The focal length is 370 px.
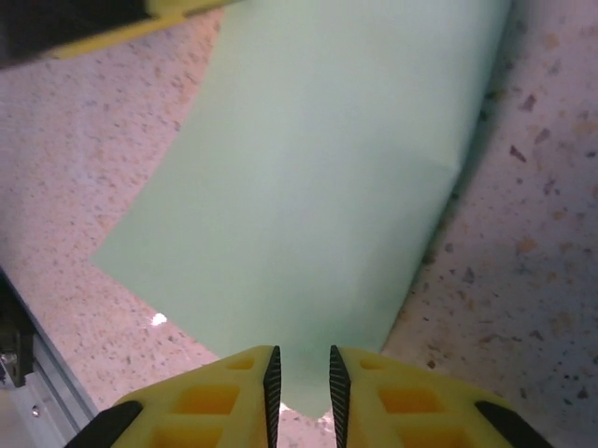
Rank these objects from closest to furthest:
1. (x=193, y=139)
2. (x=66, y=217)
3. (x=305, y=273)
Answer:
(x=305, y=273) → (x=193, y=139) → (x=66, y=217)

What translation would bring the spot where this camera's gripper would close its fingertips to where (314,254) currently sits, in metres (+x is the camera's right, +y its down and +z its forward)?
(0.003, -0.027, 0.019)

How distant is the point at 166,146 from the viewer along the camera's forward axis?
151 mm

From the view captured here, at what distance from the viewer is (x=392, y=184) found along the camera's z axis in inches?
3.64

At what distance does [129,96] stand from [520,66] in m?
0.153

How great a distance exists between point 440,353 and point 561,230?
0.132 ft

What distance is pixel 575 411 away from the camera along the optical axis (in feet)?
0.248

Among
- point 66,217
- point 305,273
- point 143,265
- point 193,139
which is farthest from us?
point 66,217

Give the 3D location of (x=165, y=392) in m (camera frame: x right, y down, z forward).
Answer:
(-0.025, 0.030, 0.066)

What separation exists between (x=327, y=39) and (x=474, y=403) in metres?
0.092

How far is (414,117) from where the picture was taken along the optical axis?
8.7 centimetres

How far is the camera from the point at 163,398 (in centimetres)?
6.4

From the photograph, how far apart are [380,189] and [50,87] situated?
0.717 feet

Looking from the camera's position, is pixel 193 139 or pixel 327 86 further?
pixel 193 139

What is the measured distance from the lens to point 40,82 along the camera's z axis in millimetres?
222

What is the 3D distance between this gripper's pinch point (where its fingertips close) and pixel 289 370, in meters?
0.033

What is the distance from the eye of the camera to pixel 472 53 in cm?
7.8

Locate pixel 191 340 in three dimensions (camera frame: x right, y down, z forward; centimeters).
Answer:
(-4.7, 4.9, 15.8)

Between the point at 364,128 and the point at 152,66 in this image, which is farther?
the point at 152,66

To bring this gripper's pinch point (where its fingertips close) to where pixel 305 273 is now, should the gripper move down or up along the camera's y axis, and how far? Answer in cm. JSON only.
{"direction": "up", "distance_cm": 2.0}

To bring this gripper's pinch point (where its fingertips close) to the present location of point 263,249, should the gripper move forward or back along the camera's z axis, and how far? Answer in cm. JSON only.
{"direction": "forward", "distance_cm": 3.1}

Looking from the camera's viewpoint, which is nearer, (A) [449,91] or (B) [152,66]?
(A) [449,91]

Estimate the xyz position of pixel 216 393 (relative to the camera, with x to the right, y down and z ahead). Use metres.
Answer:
(-0.016, 0.032, 0.071)

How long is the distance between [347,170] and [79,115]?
0.169 meters

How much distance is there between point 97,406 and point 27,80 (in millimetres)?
216

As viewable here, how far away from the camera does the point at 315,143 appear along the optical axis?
106mm

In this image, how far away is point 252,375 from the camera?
0.237 ft
